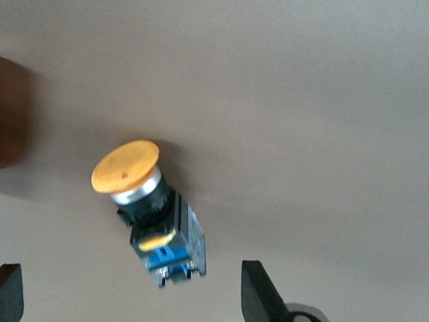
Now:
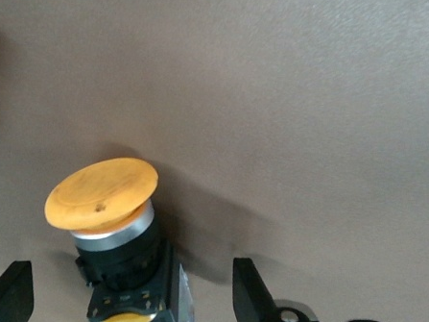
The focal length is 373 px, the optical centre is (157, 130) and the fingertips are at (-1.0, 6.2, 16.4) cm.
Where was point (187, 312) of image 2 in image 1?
[197, 236]
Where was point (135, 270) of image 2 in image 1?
[155, 211]
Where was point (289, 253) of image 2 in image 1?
[262, 186]
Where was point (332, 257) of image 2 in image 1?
[294, 185]
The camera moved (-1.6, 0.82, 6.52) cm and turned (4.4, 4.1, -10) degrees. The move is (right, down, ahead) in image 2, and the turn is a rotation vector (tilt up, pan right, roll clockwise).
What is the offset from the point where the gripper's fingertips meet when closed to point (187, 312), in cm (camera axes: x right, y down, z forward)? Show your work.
In image 1: (197, 236)
Lens distortion: small
Without the rotation = (197, 236) rotated by (-4.4, -4.1, 10) degrees = (149, 270)
Parallax in y = 270 - 312 = -42 px
Pixels from centre = 270 - 130 = 140 px
Depth = (focal length * move down - pixels from centre * move ahead) / parallax = (373 * 0.82 - 140 * 6.52) / (-42) = (305.86 - 912.8) / (-42) = -606.94 / (-42) = 14.5 cm
Right of the camera = (x - centre x) * depth / focal length = (187 - 157) * 14.5 / 373 = 1.2 cm
Down from the camera = (y - centre y) * depth / focal length = (312 - 130) * 14.5 / 373 = 7.1 cm
From the fingertips = (right, down, depth) - fingertips = (1.2, 7.1, 14.5) - (-1.0, 6.2, 16.4) = (2.2, 0.9, -1.9) cm
Between the fingers? maybe
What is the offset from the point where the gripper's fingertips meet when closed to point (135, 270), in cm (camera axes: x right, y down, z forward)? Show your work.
In image 1: (155, 211)
Lens distortion: small
Without the rotation = (155, 211) rotated by (-4.4, -4.1, 10) degrees = (111, 238)
Parallax in y = 238 - 270 = -32 px
Pixels from centre = 238 - 130 = 108 px
Depth = (focal length * move down - pixels from centre * move ahead) / parallax = (373 * 0.82 - 108 * 6.52) / (-32) = (305.86 - 704.16) / (-32) = -398.3 / (-32) = 12.4 cm
Right of the camera = (x - centre x) * depth / focal length = (135 - 157) * 12.4 / 373 = -0.7 cm
Down from the camera = (y - centre y) * depth / focal length = (270 - 130) * 12.4 / 373 = 4.7 cm
From the fingertips = (right, down, depth) - fingertips = (-0.7, 4.7, 12.4) - (-1.0, 6.2, 16.4) = (0.3, -1.5, -4.0) cm
Between the fingers? no
